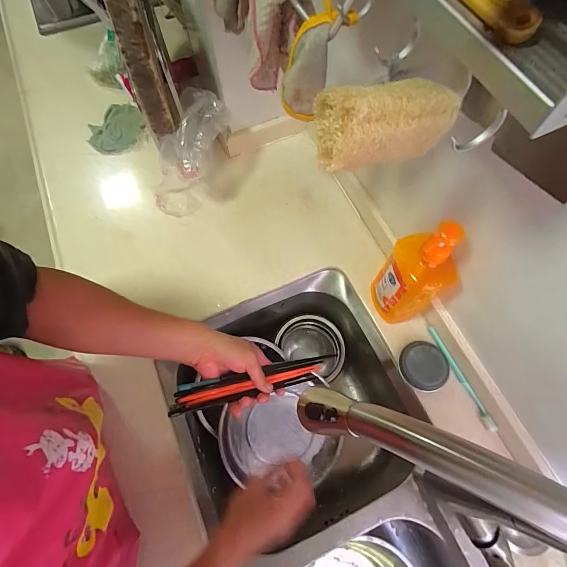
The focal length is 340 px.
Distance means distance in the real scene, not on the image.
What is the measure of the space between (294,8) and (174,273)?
48.6 cm

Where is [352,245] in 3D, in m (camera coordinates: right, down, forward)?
(0.135, -0.075, 0.661)

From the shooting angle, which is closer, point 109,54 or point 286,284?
point 286,284

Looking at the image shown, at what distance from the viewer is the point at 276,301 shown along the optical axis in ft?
2.182

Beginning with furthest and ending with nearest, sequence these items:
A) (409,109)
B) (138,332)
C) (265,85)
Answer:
(265,85), (138,332), (409,109)

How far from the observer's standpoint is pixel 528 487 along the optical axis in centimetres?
18.9

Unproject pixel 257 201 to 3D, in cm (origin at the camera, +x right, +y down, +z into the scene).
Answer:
(-5.6, -17.8, 72.5)

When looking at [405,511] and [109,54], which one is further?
[109,54]

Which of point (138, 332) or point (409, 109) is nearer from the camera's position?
point (409, 109)

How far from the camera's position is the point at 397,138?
0.237 meters

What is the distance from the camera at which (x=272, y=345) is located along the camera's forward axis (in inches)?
27.79

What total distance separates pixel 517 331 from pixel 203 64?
89.0cm

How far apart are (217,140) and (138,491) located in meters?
0.670

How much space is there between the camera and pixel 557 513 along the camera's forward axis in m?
0.184

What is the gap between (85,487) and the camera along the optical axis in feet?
0.980

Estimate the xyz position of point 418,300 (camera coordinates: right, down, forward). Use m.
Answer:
(0.204, 0.025, 0.508)

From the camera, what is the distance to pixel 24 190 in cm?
193.7

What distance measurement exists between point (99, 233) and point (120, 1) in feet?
1.397

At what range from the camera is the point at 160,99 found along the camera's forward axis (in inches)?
21.34

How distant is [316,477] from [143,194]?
686mm

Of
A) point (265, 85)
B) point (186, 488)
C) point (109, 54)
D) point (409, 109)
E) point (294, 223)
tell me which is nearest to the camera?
point (409, 109)

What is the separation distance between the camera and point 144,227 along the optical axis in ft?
2.362

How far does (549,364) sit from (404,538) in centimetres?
42.6
